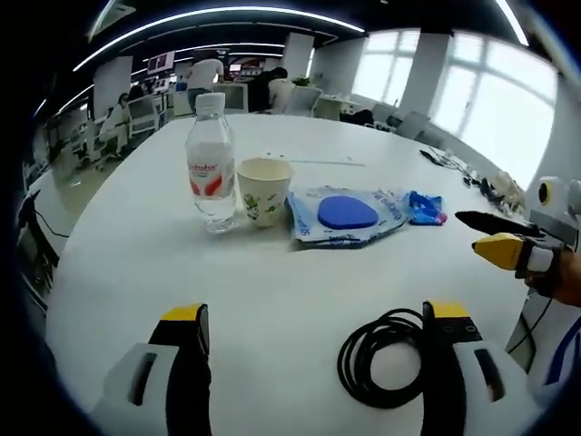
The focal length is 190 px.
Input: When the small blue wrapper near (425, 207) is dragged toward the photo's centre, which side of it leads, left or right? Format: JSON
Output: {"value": "left"}
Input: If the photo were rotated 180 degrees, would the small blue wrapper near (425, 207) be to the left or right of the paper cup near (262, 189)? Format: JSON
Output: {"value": "left"}
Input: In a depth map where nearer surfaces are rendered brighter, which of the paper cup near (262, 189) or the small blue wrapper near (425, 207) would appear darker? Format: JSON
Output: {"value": "the small blue wrapper"}
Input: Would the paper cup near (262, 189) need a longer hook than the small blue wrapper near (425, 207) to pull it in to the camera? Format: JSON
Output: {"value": "no"}
